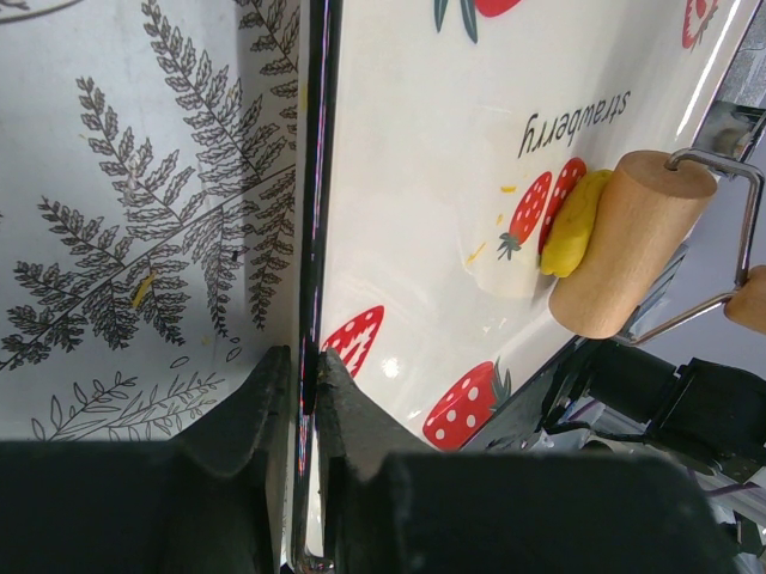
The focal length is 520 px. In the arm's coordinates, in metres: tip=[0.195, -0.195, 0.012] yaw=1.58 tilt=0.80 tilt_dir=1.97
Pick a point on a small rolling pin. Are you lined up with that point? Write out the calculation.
Small rolling pin: at (655, 197)
Going straight down, the gripper lands at: (291, 350)
Offset right in the picture ≈ 0.175 m
Offset up in the picture ≈ 0.010 m
Picture right, in the arm's axes = (cos(yaw), sin(yaw)) = (cos(1.58), sin(1.58)) = (-0.009, 1.000)
Picture up, in the arm's axes = (-sin(yaw), cos(yaw)) = (-1.000, -0.009)
Move = offset right × picture right + offset up × picture up = 0.175 × (-0.009, 1.000) + 0.010 × (-1.000, -0.009) = (-0.012, 0.175) m
Goal = tip + move = (0.195, -0.195) + (-0.012, 0.175) = (0.183, -0.020) m
Distance to move = √((-0.012)² + 0.175²) = 0.175 m
Lined up (within 0.02 m)? 0.175 ≥ 0.02, so no
